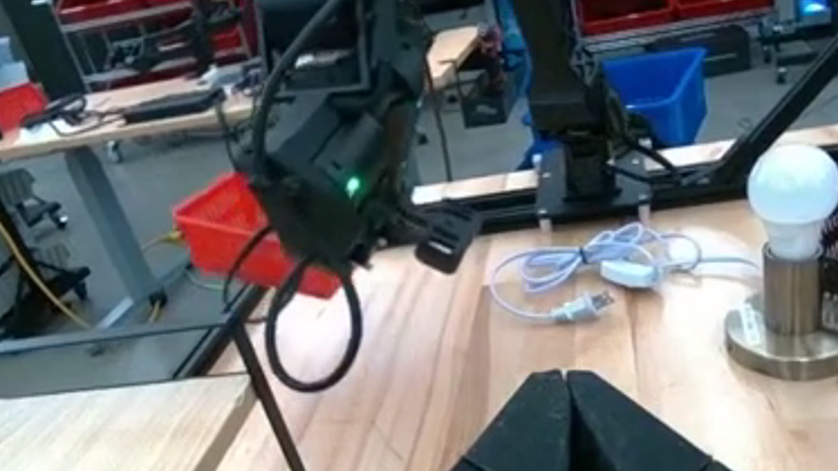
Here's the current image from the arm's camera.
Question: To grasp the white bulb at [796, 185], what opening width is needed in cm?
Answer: Somewhere near 5.3 cm.

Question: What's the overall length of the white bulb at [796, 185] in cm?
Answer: Around 7.8 cm long.

